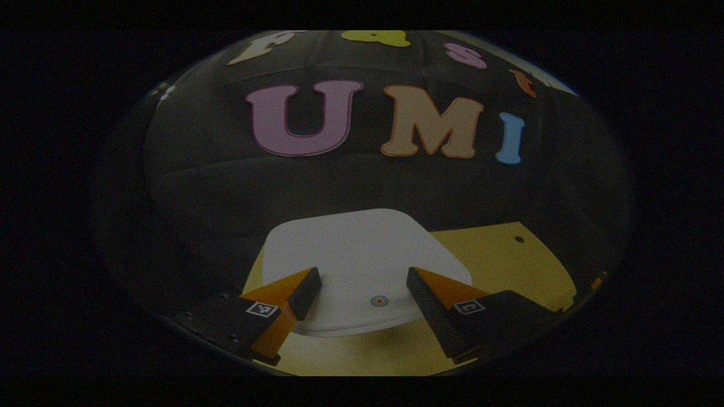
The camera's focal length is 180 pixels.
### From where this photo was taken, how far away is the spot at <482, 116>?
~43.7 cm.

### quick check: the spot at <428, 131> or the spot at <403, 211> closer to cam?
The spot at <428, 131>.

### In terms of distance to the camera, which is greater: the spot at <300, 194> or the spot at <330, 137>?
The spot at <300, 194>.

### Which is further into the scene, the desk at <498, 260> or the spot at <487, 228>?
The spot at <487, 228>.

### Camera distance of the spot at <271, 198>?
~52.0 cm.

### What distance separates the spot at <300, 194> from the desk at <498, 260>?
~73.4 cm.

